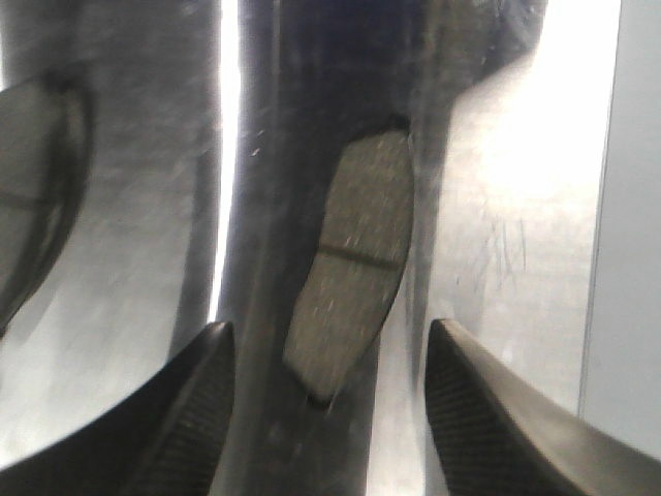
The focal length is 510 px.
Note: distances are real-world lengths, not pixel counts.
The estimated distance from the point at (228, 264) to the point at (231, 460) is 3.3 inches.
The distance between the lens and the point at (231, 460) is 8.6 inches.
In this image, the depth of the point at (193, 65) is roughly 8.7 inches.
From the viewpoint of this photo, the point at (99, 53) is 8.9 inches away.
